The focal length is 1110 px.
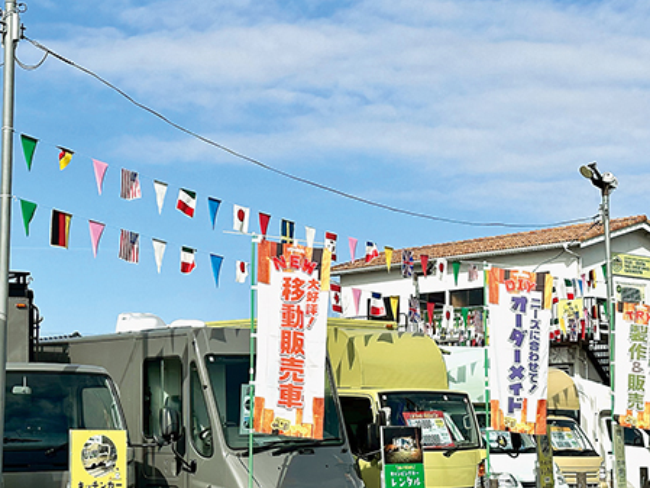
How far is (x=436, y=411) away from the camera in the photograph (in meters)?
14.0

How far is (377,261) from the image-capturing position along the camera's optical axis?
1433 inches

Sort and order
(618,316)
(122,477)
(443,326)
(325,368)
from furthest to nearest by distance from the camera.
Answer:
(443,326) > (618,316) > (325,368) > (122,477)

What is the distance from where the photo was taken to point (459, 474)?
13.5m

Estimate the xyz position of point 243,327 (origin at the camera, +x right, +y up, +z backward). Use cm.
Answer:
(-92, -95, -1253)

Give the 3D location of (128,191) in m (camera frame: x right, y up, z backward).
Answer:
(-2.26, 0.60, -12.75)

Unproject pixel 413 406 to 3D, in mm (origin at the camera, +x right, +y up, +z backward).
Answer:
(1100, -2023, -13898)

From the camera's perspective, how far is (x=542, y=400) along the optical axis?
42.6ft

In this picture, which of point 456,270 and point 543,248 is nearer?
point 456,270

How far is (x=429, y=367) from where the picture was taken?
15.4 meters

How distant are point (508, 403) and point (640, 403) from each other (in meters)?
4.02

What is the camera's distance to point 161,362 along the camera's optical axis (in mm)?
12438

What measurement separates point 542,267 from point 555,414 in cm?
1574

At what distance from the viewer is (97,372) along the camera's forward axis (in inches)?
430

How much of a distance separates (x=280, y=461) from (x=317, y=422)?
97 cm

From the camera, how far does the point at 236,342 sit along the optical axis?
12.1 meters

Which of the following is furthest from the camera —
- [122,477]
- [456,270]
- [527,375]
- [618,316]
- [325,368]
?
[456,270]

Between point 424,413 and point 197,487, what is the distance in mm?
3540

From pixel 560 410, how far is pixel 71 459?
43.6 ft

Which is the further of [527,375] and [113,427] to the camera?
[527,375]

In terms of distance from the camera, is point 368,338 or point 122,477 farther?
point 368,338

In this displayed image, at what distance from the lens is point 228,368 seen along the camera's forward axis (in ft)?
38.8

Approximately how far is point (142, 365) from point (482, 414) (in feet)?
19.4
